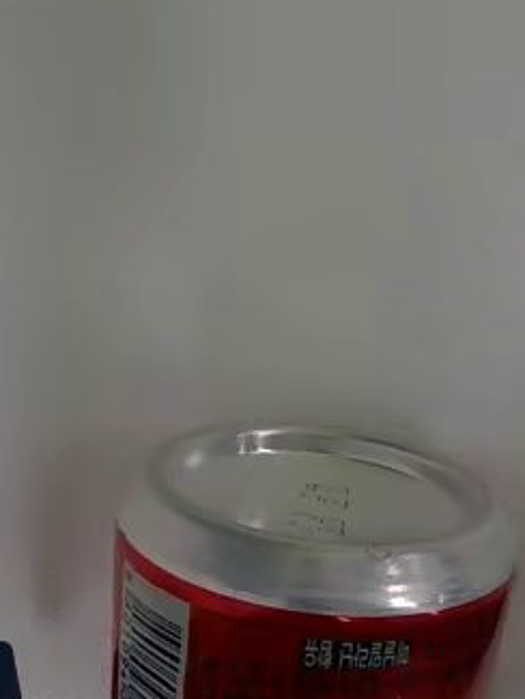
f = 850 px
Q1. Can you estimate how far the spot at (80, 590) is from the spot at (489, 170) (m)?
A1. It's about 0.096 meters.

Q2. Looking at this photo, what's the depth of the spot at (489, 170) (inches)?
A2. 5.0 inches, roughly.

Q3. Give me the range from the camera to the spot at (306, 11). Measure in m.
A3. I'd estimate 0.125 meters.

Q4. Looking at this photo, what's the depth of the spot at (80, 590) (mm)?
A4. Roughly 145 millimeters from the viewpoint.

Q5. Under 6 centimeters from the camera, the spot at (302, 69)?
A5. nope

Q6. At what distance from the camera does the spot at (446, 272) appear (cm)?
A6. The depth is 13.0 centimeters.

